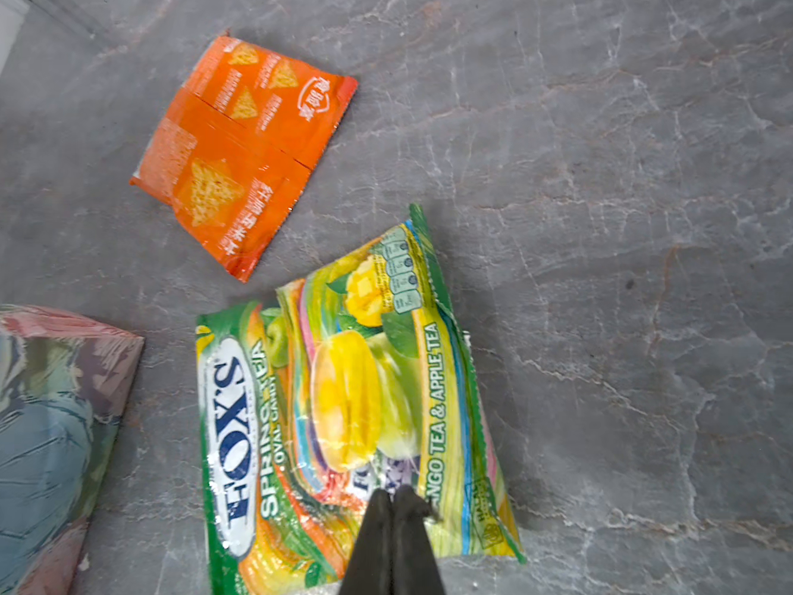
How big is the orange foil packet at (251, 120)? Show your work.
True span ~ 12.4 cm
Edge pixels: (189, 232), (287, 57)
Span in pixels = sqrt((287 - 189)**2 + (232 - 57)**2) = 201 px
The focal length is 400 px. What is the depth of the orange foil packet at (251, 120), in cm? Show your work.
Distance from the camera = focal length * true span / span in pixels = 400 * 12.4 / 201 = 24.7 cm
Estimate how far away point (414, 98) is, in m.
0.229
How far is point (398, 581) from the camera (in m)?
0.066
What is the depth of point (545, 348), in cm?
16.8
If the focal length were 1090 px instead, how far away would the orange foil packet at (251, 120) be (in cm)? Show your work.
Distance from the camera = focal length * true span / span in pixels = 1090 * 12.4 / 201 = 67.2 cm
